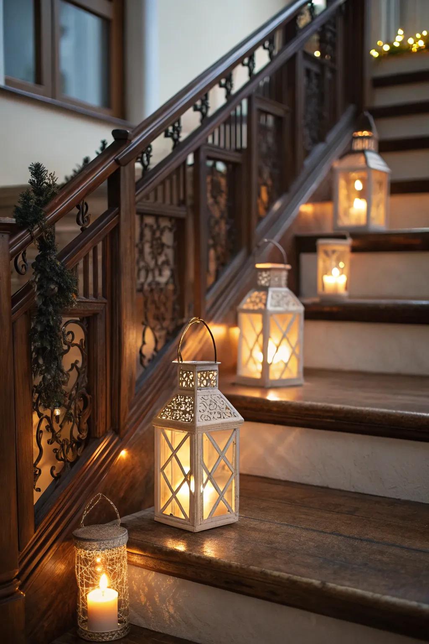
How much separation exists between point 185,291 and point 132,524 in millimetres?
715

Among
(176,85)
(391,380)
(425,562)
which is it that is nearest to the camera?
(425,562)

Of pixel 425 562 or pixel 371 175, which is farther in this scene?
pixel 371 175

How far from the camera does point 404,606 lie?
1216 mm

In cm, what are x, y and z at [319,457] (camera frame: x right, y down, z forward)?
(29, 37, 188)

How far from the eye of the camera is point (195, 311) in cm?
214

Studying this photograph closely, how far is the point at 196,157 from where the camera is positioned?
2086 millimetres

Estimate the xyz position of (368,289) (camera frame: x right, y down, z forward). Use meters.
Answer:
(0.62, -0.13, 2.77)

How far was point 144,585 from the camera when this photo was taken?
1569 mm

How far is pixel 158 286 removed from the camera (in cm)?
199

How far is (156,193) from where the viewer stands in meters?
1.92

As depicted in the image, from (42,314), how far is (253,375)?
92 centimetres

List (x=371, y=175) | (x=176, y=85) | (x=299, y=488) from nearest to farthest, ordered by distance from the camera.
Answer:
(x=299, y=488) < (x=371, y=175) < (x=176, y=85)

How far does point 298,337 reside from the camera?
2.18 metres

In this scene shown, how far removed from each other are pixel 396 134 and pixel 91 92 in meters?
1.64

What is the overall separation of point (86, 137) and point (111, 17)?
0.88m

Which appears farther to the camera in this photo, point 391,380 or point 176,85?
point 176,85

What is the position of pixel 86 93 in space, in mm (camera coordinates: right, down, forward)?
(-691, -1232, 3715)

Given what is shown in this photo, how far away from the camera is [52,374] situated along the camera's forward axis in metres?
1.44

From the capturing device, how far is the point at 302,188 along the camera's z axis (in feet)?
9.37

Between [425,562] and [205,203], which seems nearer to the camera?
[425,562]

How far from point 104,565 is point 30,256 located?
1587 mm

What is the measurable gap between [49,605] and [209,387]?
1.94ft
